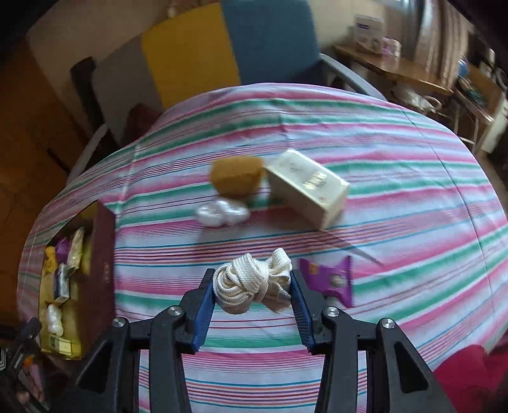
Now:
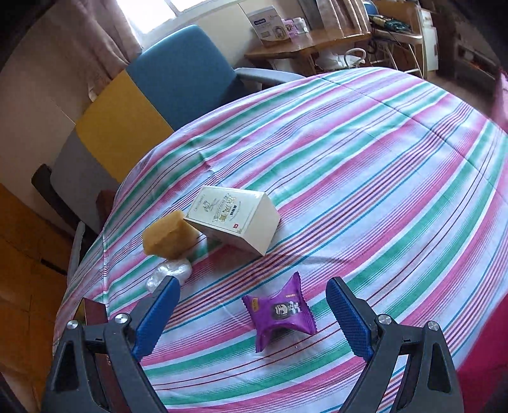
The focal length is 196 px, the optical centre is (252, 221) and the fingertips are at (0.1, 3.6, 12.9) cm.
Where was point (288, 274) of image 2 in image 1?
[337, 254]
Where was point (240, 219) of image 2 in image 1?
[327, 194]
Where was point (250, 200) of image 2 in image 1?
[336, 183]
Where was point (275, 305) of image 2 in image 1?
[332, 275]
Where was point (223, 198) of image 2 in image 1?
[312, 169]
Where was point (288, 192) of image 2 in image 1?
[354, 191]
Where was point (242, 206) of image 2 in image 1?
[329, 185]
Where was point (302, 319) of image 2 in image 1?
[346, 293]
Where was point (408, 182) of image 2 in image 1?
[435, 232]
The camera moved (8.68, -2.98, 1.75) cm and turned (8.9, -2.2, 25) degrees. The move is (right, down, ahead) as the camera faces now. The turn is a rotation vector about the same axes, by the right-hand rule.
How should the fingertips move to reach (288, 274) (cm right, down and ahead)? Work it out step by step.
Match in image 1: (337, 254)
Lens distortion: too large to triangulate
Depth ~ 19.1 cm
Right of the camera ~ 3.6 cm
Down from the camera ~ 5.3 cm
From the fingertips = (right, down, depth) - fingertips = (3.6, 5.3, 19.1) - (0.1, 3.6, 12.9) = (3.5, 1.7, 6.2) cm
Is that point where the fingertips would close? no
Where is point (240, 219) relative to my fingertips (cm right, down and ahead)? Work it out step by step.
Match in image 1: (327, 194)
Lens distortion: small
Corrected for the turn = (327, 194) rotated by (-8.9, 2.2, -25) degrees = (322, 193)
Disparity in x = 322 - 240 = 82 px
Pixels from centre = 322 - 252 = 70 px
Depth = (focal length * move right - pixels from centre * move ahead) / disparity = (196 * 8.68 - 70 * 1.75) / 82 = (1701.28 - 122.5) / 82 = 1578.78 / 82 = 19.3 cm
Right of the camera = (x - centre x) * depth / focal length = (240 - 252) * 19.3 / 196 = -1.2 cm
Down from the camera = (y - centre y) * depth / focal length = (219 - 221) * 19.3 / 196 = -0.2 cm
From the fingertips = (right, down, depth) - fingertips = (-1.2, -0.2, 19.3) - (0.1, 3.6, 12.9) = (-1.3, -3.8, 6.4) cm
Is that point where the fingertips would close? no
